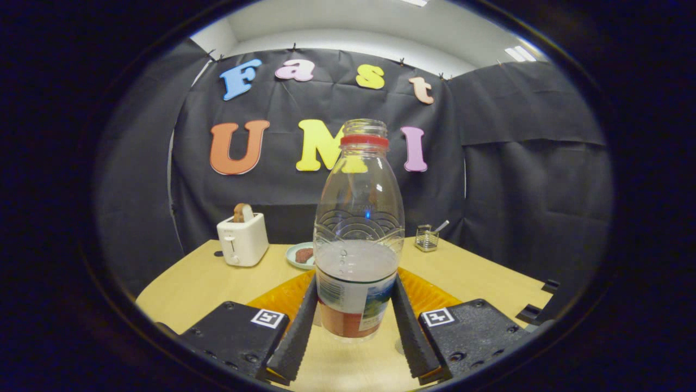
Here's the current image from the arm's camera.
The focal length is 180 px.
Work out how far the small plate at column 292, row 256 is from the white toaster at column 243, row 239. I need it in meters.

Roughly 0.203 meters.

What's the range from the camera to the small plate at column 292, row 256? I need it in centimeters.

Roughly 60.0 centimeters.

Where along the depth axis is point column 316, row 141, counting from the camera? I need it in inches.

Roughly 31.8 inches.

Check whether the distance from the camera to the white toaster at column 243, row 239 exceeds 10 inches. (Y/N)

Y.

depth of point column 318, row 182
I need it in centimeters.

Roughly 81.6 centimeters.

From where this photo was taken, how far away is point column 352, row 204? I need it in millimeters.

Roughly 98 millimeters.

